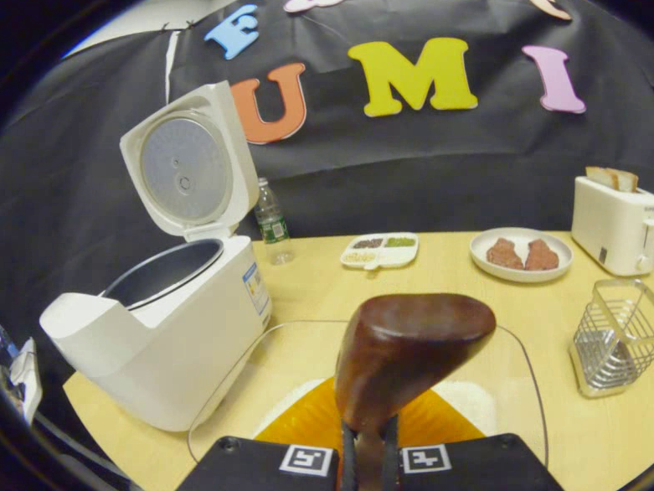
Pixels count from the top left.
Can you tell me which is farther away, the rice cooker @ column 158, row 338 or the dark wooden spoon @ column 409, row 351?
the rice cooker
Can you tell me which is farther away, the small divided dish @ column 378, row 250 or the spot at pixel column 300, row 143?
the spot at pixel column 300, row 143
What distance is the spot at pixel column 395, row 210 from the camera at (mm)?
~825 millimeters
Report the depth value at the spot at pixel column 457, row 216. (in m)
~0.760 meters
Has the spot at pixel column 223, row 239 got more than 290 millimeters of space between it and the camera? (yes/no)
yes
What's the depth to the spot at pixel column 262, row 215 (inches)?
~22.8 inches
